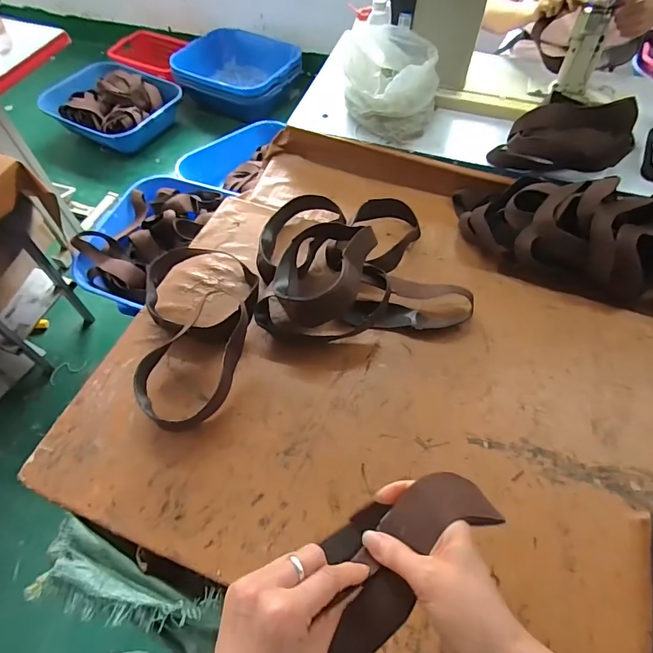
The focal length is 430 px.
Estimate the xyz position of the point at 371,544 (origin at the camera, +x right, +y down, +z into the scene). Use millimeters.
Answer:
(37, 181, 355)

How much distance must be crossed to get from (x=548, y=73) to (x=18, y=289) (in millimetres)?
1692

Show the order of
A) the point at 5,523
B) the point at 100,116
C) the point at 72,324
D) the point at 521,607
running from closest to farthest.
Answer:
the point at 521,607
the point at 5,523
the point at 72,324
the point at 100,116

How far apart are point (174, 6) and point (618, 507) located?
2748 millimetres

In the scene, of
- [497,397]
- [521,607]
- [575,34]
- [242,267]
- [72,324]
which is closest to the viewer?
[521,607]

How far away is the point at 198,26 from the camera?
7.342 ft

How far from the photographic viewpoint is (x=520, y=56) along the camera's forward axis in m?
1.266

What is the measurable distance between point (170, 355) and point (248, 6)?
6.996ft

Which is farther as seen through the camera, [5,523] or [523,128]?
[5,523]

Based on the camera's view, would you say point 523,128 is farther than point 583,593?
Yes

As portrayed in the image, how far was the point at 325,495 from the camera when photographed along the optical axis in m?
0.647

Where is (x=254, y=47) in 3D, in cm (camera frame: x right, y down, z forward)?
(-38.1, -147.9, 226.7)

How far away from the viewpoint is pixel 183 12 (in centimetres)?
221.4

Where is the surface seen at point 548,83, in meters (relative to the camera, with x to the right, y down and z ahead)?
(0.538, -0.590, 1.038)

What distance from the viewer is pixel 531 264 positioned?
84.2 centimetres

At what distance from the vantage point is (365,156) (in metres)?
0.997

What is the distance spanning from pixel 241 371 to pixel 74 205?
1512 mm

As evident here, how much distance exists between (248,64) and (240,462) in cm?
232.5

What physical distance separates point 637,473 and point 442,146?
878 mm

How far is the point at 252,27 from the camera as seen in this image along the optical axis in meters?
2.185

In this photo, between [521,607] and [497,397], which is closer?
[521,607]

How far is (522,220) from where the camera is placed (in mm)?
823

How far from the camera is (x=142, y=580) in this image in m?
0.608
